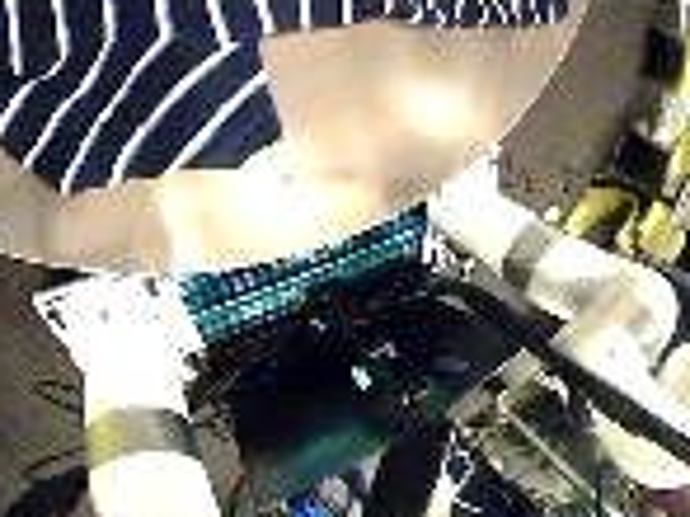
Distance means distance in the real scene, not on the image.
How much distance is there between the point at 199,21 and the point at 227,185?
119 millimetres

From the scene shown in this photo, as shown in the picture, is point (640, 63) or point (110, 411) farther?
point (640, 63)

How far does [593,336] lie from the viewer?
0.277m

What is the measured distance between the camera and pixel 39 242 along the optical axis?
0.205 meters

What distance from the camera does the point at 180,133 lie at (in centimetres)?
17.8

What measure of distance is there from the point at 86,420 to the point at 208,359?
19.6 cm

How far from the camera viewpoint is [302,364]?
0.498 metres

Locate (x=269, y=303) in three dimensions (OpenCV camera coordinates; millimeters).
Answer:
(-91, 56, 434)

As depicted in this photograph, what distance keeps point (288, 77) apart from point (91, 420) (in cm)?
30.4

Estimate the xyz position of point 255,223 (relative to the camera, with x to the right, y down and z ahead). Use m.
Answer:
(-0.073, -0.027, 0.286)

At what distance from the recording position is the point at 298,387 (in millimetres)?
459

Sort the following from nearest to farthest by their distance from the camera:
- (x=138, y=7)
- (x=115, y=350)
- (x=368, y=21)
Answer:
1. (x=138, y=7)
2. (x=368, y=21)
3. (x=115, y=350)

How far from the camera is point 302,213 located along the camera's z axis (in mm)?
302

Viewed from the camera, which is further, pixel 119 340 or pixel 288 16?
pixel 119 340

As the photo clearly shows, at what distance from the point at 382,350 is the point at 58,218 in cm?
32.8

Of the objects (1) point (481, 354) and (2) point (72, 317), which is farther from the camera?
(1) point (481, 354)

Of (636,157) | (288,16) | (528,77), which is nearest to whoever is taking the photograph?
(288,16)

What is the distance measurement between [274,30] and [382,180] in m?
0.171

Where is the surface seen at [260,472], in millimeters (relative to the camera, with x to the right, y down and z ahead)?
(-87, 226, 348)

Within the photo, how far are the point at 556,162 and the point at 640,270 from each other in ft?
6.510

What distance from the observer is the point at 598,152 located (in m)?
2.191

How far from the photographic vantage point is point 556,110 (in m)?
1.651

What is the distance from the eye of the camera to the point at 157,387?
0.279m
